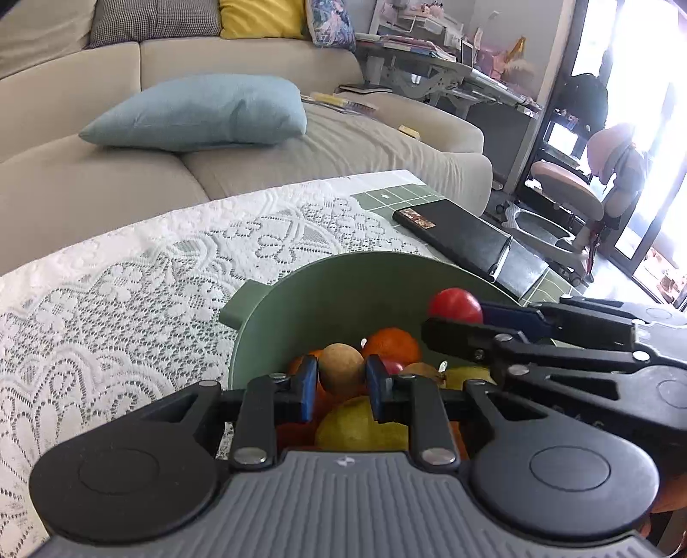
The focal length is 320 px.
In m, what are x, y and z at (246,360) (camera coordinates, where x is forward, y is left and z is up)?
(0.140, 0.045, -0.034)

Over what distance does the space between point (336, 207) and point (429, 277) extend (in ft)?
0.809

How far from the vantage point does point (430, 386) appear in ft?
0.327

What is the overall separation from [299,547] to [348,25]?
62.82 inches

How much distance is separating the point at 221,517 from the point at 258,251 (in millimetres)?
304

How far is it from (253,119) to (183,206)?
212mm

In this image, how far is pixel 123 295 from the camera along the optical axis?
242 millimetres

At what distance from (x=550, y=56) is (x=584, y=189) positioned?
1.204 meters

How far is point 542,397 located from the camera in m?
0.084

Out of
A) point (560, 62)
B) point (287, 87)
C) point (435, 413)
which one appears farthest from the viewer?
point (560, 62)

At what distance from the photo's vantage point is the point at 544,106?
1.585m

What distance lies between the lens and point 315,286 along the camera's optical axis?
19.4 cm

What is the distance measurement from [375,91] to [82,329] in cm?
136.7

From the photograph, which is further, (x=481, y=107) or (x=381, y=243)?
(x=481, y=107)

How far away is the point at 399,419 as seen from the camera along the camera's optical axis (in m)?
0.101

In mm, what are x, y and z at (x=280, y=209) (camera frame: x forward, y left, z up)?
(402, 84, 101)

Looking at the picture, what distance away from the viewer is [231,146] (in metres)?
0.539

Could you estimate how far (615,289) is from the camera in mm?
1420

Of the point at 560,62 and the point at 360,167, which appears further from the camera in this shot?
the point at 560,62

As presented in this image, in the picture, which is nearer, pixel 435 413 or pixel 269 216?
pixel 435 413

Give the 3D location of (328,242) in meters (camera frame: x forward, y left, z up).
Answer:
(0.363, 0.019, 0.050)

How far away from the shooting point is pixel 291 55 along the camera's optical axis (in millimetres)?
1007

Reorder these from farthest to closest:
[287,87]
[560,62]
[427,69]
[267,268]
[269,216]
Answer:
[560,62], [427,69], [287,87], [269,216], [267,268]
